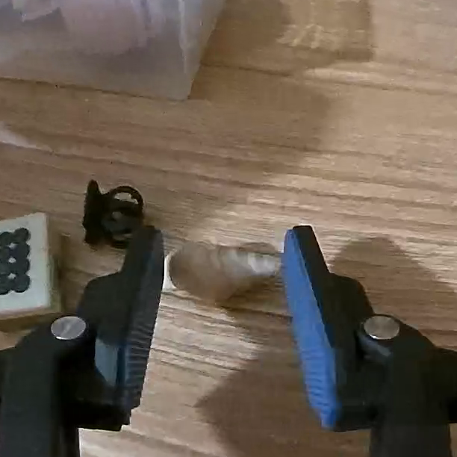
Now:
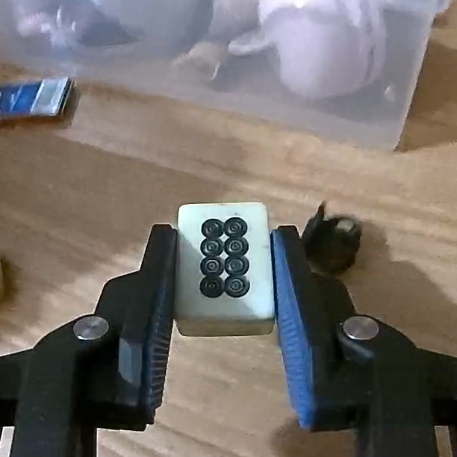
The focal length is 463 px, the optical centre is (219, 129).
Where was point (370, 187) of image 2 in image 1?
[160, 136]
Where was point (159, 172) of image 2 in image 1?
out of view
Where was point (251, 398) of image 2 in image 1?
hidden
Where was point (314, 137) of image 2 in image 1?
[113, 94]
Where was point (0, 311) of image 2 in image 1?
out of view
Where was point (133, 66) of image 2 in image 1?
out of view
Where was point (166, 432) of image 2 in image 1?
out of view
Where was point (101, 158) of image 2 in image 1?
out of view
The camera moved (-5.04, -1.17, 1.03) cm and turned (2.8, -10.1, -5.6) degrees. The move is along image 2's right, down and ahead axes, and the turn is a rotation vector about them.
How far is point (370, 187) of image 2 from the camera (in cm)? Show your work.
Same point in image 1: (160, 136)
Lens distortion: too large to triangulate
Depth ≈ 17.3 cm
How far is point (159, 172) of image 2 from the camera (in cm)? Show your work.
Same point in image 1: out of view, so can't triangulate
Depth ≈ 19.0 cm
